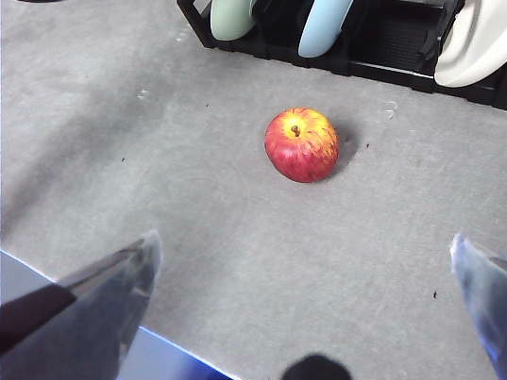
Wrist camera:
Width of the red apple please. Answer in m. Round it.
About 0.07 m
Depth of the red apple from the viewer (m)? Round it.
About 0.40 m
